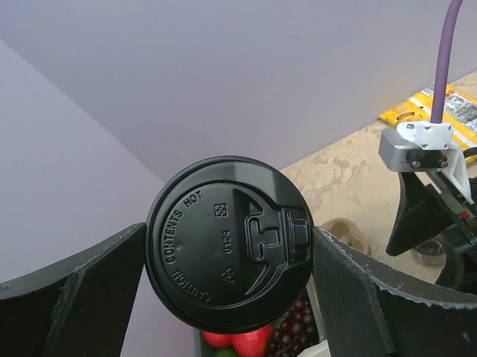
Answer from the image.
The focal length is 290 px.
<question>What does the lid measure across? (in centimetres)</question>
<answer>7.6 cm</answer>
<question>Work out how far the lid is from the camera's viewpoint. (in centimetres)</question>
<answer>13.5 cm</answer>
